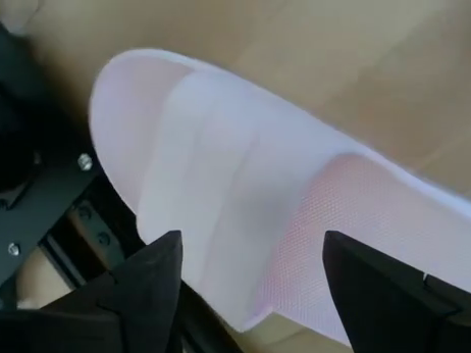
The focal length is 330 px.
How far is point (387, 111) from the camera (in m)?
0.15
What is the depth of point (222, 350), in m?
0.20
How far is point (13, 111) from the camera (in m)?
0.20
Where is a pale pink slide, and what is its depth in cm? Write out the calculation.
Pixel: (242, 204)
Endpoints: (247, 329), (348, 137)
Size in the image = sqrt((348 - 247)^2 + (329 - 137)^2) = 217 px
Physical size ≈ 8.5 cm
Distance from the camera = focal length * physical size / size in the image = 330 * 8.5 / 217 = 12.9 cm
